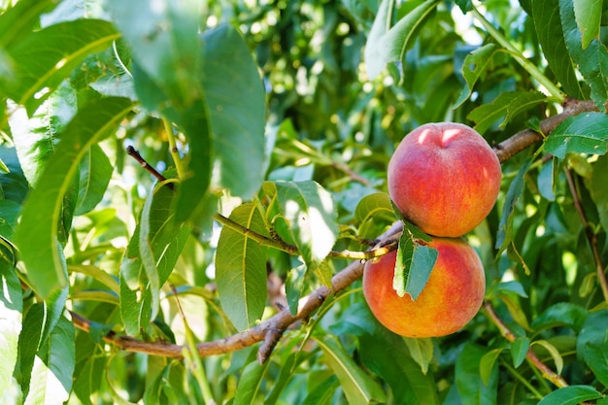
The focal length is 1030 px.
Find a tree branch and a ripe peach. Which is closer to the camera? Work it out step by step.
Tree branch: at (339, 279), depth ~ 67.5 cm
Ripe peach: at (435, 297), depth ~ 61.1 cm
Depths: 61.1 < 67.5
Closer: ripe peach
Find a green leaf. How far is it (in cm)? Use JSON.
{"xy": [54, 191], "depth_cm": 47.0}
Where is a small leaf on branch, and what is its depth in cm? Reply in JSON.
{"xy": [413, 262], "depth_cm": 57.2}
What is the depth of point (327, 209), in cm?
52.6
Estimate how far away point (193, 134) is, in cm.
44.1
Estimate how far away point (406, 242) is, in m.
0.578
